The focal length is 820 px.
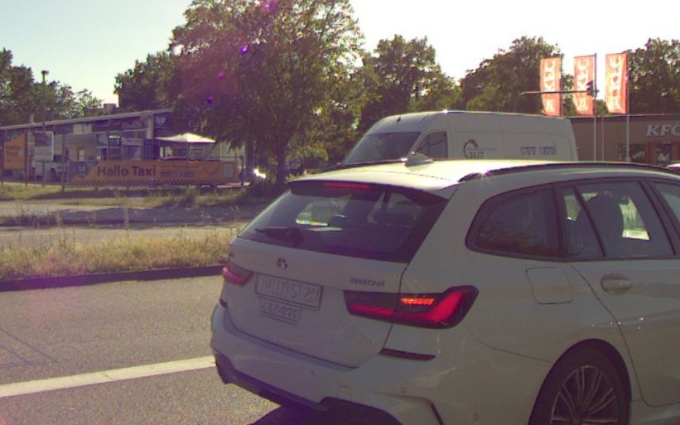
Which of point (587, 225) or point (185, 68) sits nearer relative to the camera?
point (587, 225)

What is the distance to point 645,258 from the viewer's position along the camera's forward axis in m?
4.40

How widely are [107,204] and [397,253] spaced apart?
24.4 metres

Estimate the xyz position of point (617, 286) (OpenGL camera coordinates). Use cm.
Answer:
(125, -32, -419)

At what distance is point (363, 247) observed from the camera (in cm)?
363

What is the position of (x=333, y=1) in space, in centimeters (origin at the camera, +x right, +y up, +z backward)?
(-30, 836, -3387)

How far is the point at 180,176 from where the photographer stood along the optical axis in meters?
35.8

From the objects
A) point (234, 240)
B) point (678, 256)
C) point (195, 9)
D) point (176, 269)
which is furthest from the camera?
point (195, 9)

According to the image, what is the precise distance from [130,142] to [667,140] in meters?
55.1

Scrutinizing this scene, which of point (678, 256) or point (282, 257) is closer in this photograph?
point (282, 257)

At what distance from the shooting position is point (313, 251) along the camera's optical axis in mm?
3714

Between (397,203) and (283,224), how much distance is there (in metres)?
0.55

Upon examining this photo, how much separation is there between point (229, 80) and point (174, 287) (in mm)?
26822

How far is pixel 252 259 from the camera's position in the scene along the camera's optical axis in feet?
13.2

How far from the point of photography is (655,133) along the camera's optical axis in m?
79.5

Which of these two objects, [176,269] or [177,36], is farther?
[177,36]

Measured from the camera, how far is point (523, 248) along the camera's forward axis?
390 centimetres

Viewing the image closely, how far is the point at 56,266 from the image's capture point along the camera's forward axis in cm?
896

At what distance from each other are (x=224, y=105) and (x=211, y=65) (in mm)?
1855

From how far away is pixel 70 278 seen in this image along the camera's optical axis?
8.89m

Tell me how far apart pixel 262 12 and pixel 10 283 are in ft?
81.0

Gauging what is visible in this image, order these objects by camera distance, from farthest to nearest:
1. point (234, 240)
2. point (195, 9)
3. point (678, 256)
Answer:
point (195, 9), point (678, 256), point (234, 240)

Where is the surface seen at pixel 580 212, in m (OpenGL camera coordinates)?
(1.13, 0.01, -4.29)
